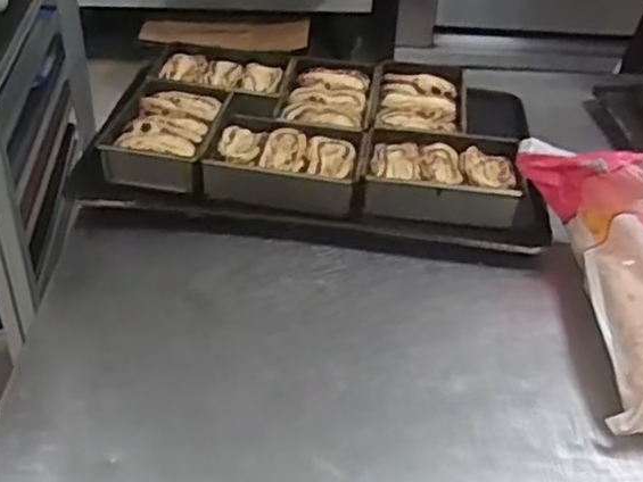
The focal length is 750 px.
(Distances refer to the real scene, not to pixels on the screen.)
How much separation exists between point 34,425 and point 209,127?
17.86 inches

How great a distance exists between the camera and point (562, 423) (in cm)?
70.9

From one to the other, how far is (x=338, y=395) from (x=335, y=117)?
0.43m

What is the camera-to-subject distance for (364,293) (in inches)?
32.62

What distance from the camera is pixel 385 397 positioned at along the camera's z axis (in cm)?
72.5

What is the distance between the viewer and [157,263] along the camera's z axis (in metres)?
0.86

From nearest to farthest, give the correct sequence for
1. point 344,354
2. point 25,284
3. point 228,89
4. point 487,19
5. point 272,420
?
point 272,420 → point 344,354 → point 25,284 → point 228,89 → point 487,19

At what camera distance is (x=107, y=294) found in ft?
2.70

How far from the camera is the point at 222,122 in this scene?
99.2cm

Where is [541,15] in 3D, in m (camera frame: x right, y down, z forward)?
(0.729, -0.751, 2.534)

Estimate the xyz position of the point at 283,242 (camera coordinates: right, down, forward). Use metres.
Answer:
(-0.044, 0.002, 0.889)

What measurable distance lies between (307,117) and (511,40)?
1.85 meters

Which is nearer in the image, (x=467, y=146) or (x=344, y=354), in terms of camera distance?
(x=344, y=354)

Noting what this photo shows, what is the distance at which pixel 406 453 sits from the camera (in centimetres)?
67.6

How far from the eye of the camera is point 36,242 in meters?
1.10

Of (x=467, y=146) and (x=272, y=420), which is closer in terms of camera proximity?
(x=272, y=420)

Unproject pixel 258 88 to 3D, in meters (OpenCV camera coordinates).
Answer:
(-0.089, -0.217, 1.066)

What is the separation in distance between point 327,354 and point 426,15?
2158mm

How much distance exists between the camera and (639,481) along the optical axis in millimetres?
672

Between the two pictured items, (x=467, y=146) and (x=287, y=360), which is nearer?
(x=287, y=360)

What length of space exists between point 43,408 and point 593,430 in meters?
0.51

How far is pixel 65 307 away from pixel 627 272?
58.3 cm

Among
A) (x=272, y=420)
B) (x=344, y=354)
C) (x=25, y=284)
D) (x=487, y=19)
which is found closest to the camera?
(x=272, y=420)
